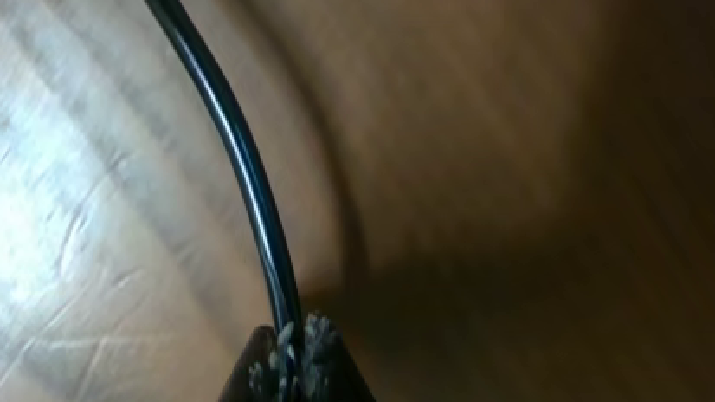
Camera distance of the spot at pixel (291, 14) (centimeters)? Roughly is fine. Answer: 9 cm or so.
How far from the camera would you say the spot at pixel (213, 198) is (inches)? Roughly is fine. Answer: It's 4 in away.
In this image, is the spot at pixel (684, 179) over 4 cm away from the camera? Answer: yes
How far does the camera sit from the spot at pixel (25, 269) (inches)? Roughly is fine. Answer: Depth: 4 in.
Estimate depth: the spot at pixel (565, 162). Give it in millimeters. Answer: Somewhere near 101 mm.
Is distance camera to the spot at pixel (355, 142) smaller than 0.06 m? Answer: no
